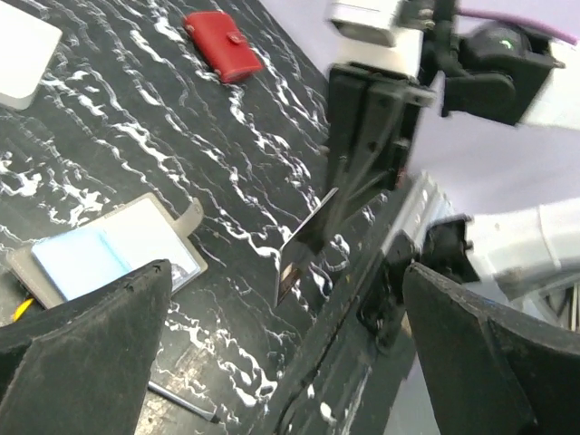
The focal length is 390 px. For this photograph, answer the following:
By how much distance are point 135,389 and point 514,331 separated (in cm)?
10.4

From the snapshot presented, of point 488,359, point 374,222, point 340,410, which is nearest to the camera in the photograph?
point 488,359

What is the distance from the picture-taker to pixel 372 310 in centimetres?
54.8

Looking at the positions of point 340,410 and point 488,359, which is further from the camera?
point 340,410

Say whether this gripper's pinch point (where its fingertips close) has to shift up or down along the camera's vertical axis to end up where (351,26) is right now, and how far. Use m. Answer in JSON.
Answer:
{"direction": "up", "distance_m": 0.140}

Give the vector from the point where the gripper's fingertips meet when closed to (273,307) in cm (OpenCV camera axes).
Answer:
(-1.8, 8.7, 31.2)

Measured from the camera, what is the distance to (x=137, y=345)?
4.69 inches

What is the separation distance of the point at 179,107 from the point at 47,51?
150mm

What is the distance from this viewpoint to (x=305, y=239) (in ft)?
0.967

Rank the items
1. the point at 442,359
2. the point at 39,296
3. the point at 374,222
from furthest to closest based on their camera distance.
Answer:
the point at 374,222 > the point at 39,296 > the point at 442,359

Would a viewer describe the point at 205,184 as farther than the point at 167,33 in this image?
No

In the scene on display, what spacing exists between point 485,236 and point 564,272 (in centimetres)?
9.1

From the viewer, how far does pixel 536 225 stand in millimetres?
437

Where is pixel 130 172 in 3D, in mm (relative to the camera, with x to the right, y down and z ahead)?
(-172, -49, 424)

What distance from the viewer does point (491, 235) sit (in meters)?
0.467

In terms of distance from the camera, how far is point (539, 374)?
0.069m

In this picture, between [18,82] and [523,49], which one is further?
[18,82]

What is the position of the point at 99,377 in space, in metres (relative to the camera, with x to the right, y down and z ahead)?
(-0.047, 0.039, 0.096)

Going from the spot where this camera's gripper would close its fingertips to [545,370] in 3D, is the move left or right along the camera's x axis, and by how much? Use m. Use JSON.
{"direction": "right", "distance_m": 0.046}

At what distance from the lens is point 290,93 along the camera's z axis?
0.646 m

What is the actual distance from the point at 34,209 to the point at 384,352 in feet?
1.470

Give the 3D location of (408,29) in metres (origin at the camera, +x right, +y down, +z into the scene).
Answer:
(0.076, -0.121, 0.250)

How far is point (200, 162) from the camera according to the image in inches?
19.07

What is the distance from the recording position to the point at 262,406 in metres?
0.404

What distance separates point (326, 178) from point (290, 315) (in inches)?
8.92

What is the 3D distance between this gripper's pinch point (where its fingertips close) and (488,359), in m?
0.079

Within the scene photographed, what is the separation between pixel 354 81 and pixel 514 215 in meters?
0.303
